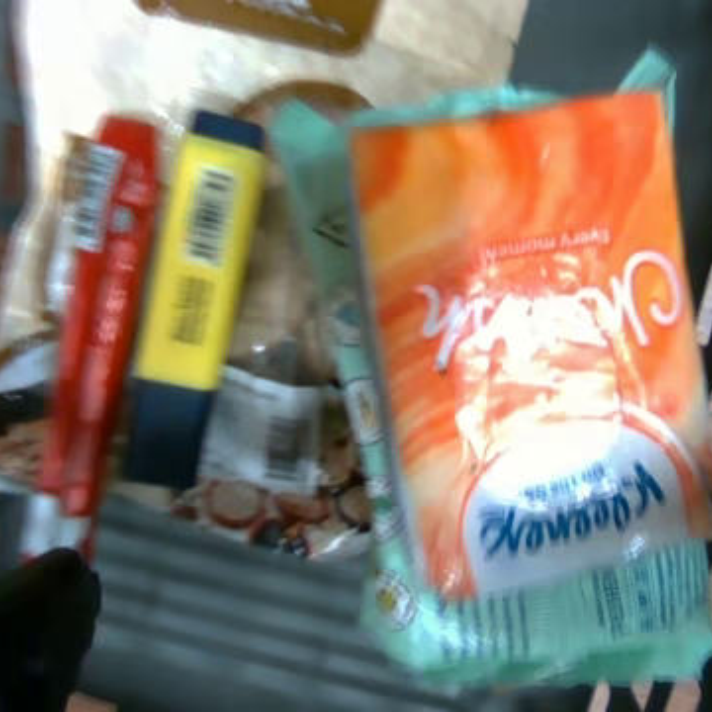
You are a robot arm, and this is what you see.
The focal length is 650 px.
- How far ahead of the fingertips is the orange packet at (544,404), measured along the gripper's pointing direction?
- About 0.019 m
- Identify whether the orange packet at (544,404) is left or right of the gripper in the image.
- Right
